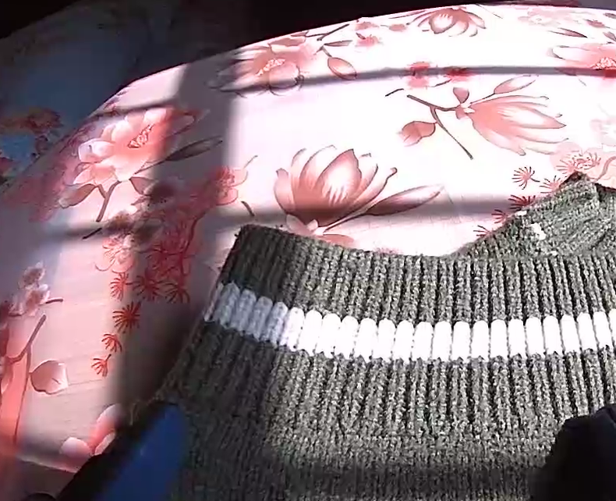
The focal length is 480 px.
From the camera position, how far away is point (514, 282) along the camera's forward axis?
0.132 meters

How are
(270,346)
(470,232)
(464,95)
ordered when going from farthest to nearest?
(464,95)
(470,232)
(270,346)

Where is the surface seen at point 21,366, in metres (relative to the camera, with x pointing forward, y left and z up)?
(0.184, 0.132, -0.050)

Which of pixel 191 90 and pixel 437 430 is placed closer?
pixel 437 430

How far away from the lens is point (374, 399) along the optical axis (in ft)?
0.385

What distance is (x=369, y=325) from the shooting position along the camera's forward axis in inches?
5.12

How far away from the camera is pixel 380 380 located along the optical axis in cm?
12.0

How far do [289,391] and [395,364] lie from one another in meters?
0.029

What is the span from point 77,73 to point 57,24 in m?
0.252

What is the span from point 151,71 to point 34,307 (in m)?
0.745

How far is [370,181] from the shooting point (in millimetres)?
205

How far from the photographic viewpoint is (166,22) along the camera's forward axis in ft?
3.164

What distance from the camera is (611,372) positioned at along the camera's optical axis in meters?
0.105

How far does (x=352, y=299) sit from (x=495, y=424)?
53 mm

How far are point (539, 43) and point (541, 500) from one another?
271 mm

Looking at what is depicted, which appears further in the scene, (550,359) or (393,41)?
(393,41)

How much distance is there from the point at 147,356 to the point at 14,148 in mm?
531

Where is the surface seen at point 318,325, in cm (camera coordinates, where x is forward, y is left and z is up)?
(13.1, -0.3, -2.1)

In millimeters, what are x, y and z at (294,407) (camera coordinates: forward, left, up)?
(118, 4, -40)

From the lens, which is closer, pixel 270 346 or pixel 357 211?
pixel 270 346

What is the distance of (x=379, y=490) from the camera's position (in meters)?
0.101

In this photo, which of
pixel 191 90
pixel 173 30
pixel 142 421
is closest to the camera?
pixel 142 421

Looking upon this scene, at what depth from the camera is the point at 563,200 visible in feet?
0.482
